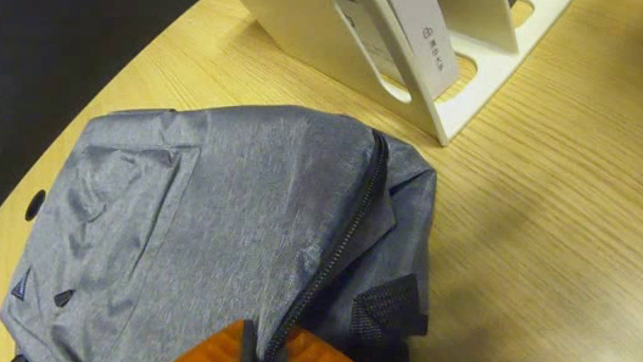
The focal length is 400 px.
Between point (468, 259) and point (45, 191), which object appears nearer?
point (468, 259)

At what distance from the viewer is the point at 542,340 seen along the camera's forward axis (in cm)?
15.1

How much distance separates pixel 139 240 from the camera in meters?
0.263

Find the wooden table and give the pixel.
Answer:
(635, 188)

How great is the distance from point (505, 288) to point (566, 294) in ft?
0.110

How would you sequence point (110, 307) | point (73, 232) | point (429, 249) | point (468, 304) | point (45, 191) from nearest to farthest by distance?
point (468, 304) < point (429, 249) < point (110, 307) < point (73, 232) < point (45, 191)

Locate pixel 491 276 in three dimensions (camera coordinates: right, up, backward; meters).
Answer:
(0.088, -0.054, -0.181)

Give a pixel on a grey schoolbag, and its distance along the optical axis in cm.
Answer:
(206, 237), 22.8 cm

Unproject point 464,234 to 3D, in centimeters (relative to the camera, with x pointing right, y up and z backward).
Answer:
(7.8, -3.3, -20.0)

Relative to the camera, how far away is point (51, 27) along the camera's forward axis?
0.429 metres

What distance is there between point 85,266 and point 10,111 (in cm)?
41.1

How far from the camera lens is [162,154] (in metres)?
0.305

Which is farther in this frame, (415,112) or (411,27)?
(415,112)

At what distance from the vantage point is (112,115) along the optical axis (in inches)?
15.14

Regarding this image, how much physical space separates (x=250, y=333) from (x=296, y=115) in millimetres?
154

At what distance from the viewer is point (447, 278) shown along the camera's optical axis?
19.1 centimetres

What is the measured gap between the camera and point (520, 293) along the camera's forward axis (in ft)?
0.556

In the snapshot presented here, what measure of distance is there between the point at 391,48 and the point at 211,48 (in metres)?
0.352

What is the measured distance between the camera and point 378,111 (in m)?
0.276
